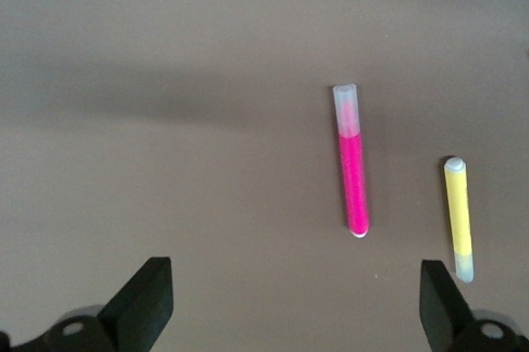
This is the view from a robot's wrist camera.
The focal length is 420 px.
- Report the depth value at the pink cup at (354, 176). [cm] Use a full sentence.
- The camera is separated from the pink cup at (354, 176) by 31.4 cm.
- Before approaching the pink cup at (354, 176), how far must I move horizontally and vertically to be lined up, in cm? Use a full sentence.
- The alignment correction needed for the pink cup at (354, 176) in the gripper's frame is 3.4 cm to the right and 1.2 cm up.
